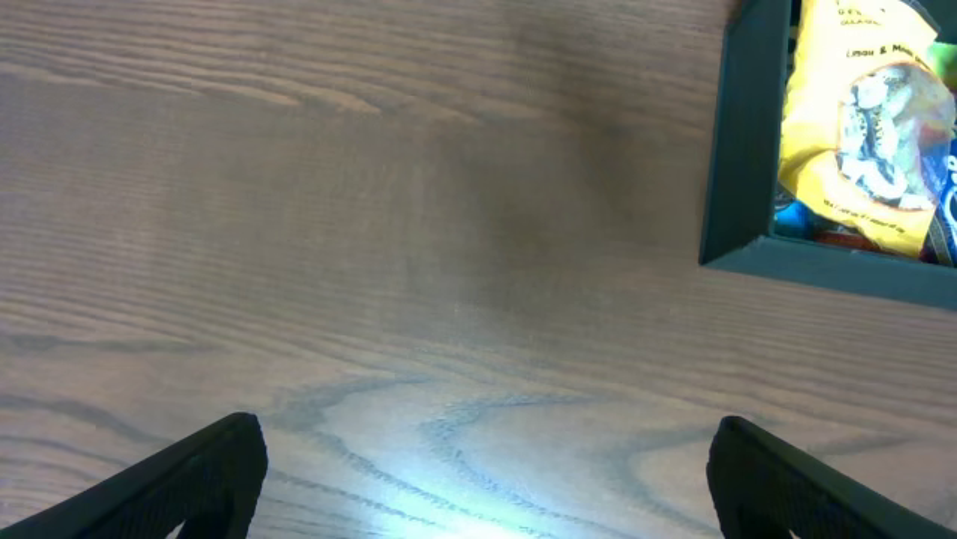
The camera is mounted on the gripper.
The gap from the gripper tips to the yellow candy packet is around thirty centimetres.
